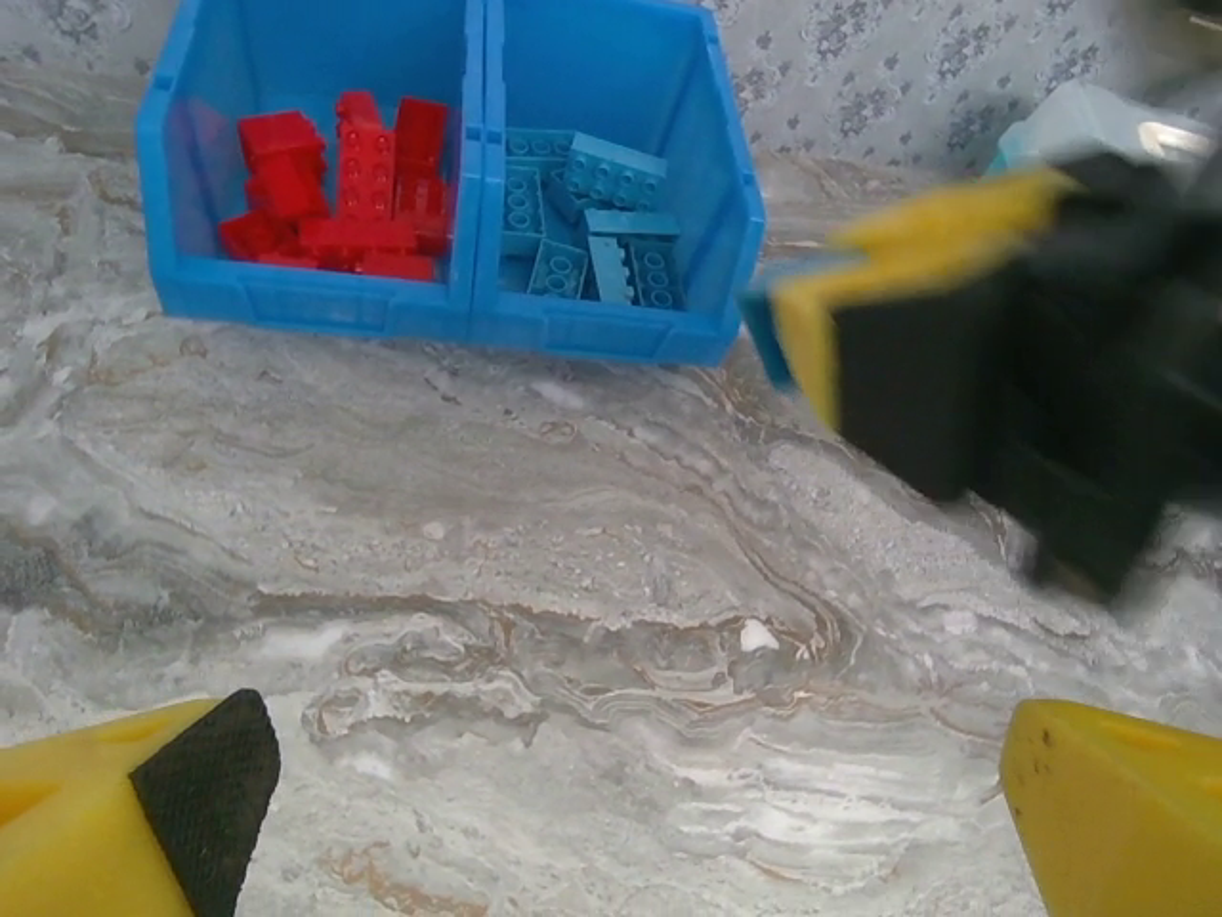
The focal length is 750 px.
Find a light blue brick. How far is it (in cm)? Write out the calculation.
Position in the image: (621, 176)
Edges: (568, 161), (662, 189)
Span in the image = sqrt((662 - 568)^2 + (189 - 161)^2) = 98 px
Physical span ≈ 6.3 cm
Depth = focal length * physical span / span in the image = 750 * 6.3 / 98 = 48.2 cm
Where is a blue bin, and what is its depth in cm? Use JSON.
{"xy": [239, 58], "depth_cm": 45.2}
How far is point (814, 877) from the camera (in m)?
0.348
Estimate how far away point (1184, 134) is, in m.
0.568
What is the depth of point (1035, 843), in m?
0.086
